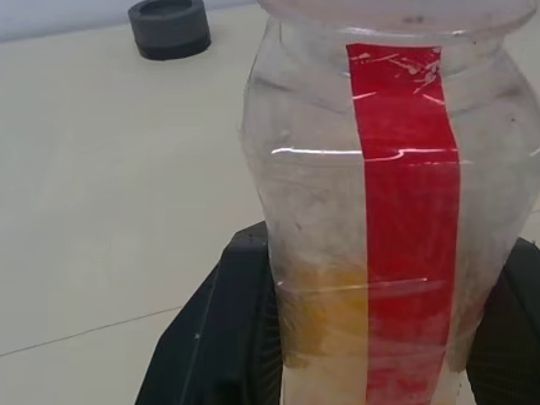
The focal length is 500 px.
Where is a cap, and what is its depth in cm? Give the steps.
Position in the image: (168, 25)
Endpoints: (135, 34), (207, 20)
Span in pixels = √((207 − 135)² + (34 − 20)²) = 73 px
Physical span ≈ 6.4 cm
Depth = focal length × physical span / span in pixels = 500 × 6.4 / 73 = 43.8 cm
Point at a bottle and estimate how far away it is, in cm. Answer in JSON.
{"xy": [399, 144], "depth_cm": 6.1}
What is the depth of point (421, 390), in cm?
7.3
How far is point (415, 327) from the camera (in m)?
0.067
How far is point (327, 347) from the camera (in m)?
0.071
